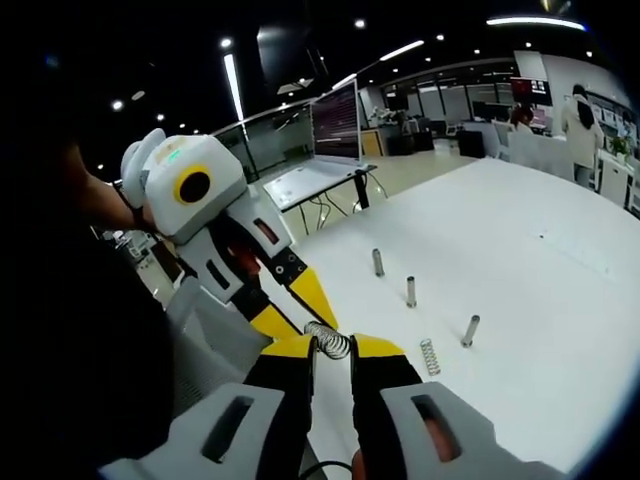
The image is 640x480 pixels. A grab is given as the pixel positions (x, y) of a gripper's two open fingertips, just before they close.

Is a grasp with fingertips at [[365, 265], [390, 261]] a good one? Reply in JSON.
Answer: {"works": true}

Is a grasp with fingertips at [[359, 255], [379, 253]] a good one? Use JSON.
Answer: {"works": false, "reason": "misses"}

